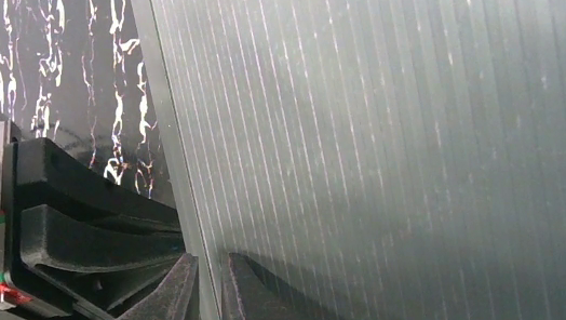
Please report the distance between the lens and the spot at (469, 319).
103 mm.
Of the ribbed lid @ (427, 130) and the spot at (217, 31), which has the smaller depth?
The ribbed lid @ (427, 130).
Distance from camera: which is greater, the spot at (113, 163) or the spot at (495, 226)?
The spot at (113, 163).
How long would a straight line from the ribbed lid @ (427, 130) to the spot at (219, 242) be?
80 mm.
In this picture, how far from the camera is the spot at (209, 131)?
150 mm.
